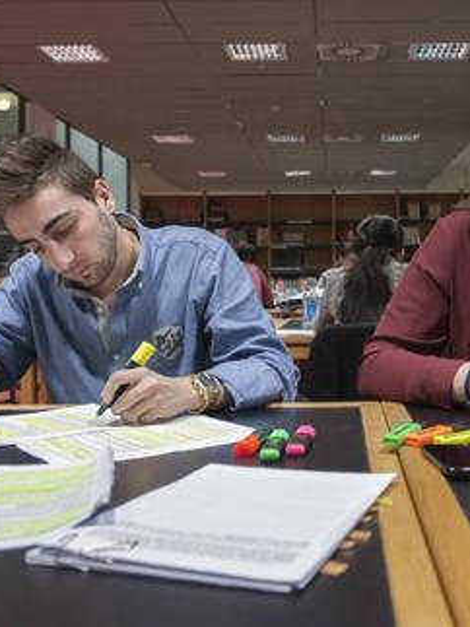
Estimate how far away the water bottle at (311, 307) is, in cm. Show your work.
Opposite edges: (314, 286), (306, 328)
Real span ≈ 21.9 cm
Span in pixels = √((314 - 306)² + (328 - 286)²) = 43 px
Focal length ≈ 830 px
Distance = focal length · real span / span in pixels = 830 · 21.9 / 43 = 422.7 cm
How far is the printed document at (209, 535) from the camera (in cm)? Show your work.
Opposite edges: (26, 558), (393, 473)
Real span ≈ 26.7 cm
Span in pixels = √((393 - 26)² + (558 - 473)²) = 377 px
Distance = focal length · real span / span in pixels = 830 · 26.7 / 377 = 58.8 cm
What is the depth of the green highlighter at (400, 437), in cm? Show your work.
Opposite edges: (387, 449), (419, 422)
Real span ≈ 4.9 cm
Span in pixels = √((419 - 387)² + (449 - 422)²) = 42 px
Distance = focal length · real span / span in pixels = 830 · 4.9 / 42 = 96.8 cm
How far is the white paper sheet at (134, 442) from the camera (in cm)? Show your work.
Opposite edges: (27, 452), (251, 427)
Real span ≈ 27.4 cm
Span in pixels = √((251 - 27)² + (452 - 427)²) = 225 px
Distance = focal length · real span / span in pixels = 830 · 27.4 / 225 = 101.1 cm
